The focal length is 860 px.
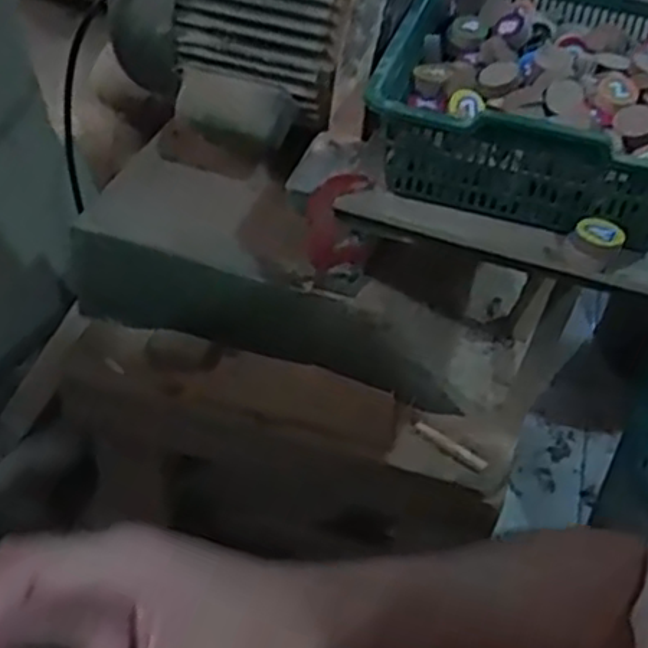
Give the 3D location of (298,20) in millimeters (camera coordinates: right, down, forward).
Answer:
(-21, -258, 740)

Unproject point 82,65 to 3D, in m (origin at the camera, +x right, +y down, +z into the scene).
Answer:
(-0.449, -0.482, 1.636)

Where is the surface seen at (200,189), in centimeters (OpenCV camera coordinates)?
(-13.1, -14.4, 93.0)

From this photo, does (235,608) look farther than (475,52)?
No

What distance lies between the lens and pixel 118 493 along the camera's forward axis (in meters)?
0.969

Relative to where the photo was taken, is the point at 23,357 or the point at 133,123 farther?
the point at 133,123

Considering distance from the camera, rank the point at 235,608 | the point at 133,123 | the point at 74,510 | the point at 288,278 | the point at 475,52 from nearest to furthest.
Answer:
the point at 235,608, the point at 475,52, the point at 288,278, the point at 74,510, the point at 133,123

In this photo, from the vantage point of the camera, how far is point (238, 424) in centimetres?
82.5

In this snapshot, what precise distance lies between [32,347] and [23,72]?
404 millimetres

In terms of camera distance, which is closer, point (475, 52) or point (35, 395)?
point (475, 52)

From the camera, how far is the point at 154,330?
884mm

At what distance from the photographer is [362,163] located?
662mm

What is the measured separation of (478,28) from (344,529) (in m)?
0.555

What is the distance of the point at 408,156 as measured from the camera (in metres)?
0.584

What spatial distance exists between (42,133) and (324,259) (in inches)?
30.96

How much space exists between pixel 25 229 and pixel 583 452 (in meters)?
0.872

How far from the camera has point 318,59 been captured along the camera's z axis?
75.1 cm

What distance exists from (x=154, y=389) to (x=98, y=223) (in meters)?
0.165

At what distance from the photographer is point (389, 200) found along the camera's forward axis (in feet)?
1.997

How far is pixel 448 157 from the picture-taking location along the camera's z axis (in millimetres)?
578

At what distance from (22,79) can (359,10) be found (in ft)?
2.581

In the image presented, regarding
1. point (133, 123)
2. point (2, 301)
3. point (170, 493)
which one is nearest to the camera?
point (170, 493)

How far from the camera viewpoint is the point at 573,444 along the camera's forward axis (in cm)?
127.1
